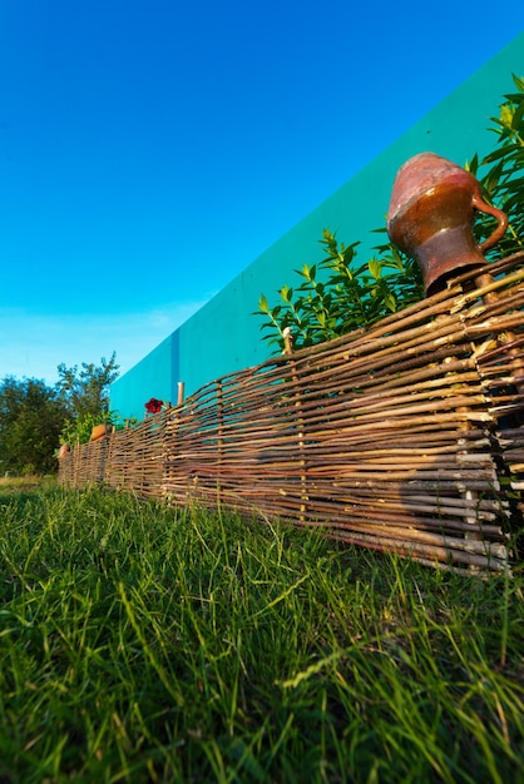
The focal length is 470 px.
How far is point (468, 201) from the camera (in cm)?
95.6
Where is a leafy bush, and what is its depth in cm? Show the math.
Location: (341, 294)
Edge pixels: (262, 324), (418, 266)
Size in pixels = √((418 − 262)² + (324 − 266)²) = 166 px
Actual size ≈ 51.1 cm
Depth = focal length × actual size / size in pixels = 470 × 51.1 / 166 = 144.7 cm
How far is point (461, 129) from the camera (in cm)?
189.8
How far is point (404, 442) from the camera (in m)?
1.007
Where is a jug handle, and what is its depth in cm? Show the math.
Location: (495, 214)
Edge pixels: (478, 192), (497, 242)
Size in pixels = √((497 − 478)² + (242 − 192)²) = 53 px
Actual size ≈ 10.8 cm
Depth = focal length × actual size / size in pixels = 470 × 10.8 / 53 = 95.8 cm
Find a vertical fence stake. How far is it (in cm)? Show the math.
Location: (300, 420)
Edge pixels: (287, 327), (305, 517)
Size in pixels = √((305 − 287)² + (517 − 327)²) = 191 px
Actual size ≈ 57.2 cm
Depth = focal length × actual size / size in pixels = 470 × 57.2 / 191 = 140.8 cm
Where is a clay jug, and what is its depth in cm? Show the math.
Location: (439, 218)
Edge pixels: (420, 153), (455, 273)
Size in pixels = √((455 − 420)² + (273 − 153)²) = 125 px
Actual size ≈ 25.8 cm
Depth = focal length × actual size / size in pixels = 470 × 25.8 / 125 = 97.0 cm
